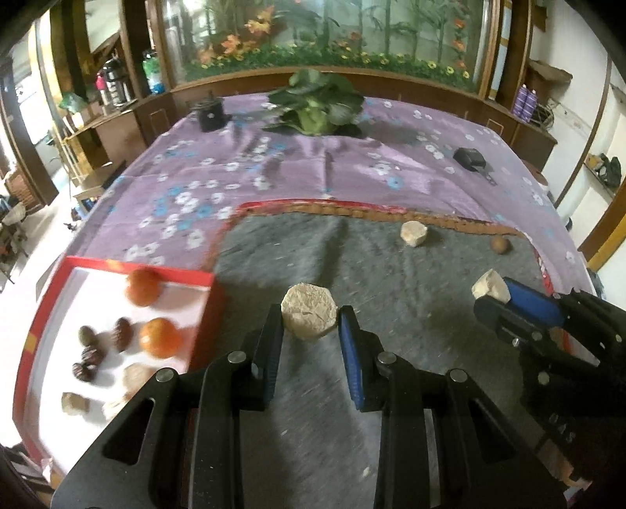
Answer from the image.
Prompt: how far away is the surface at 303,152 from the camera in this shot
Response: 347 millimeters

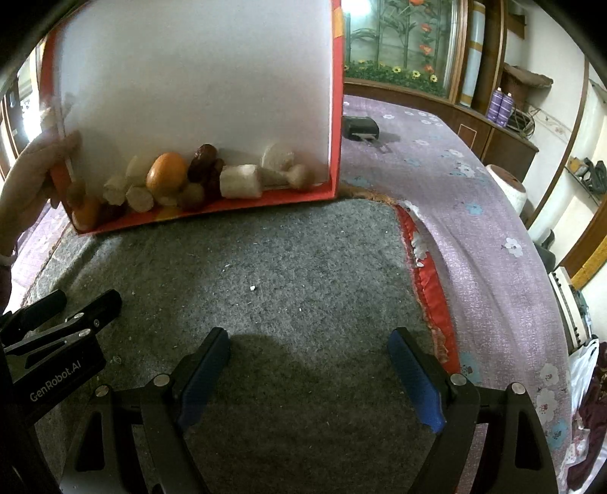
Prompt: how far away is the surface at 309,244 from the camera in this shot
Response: 155 millimeters

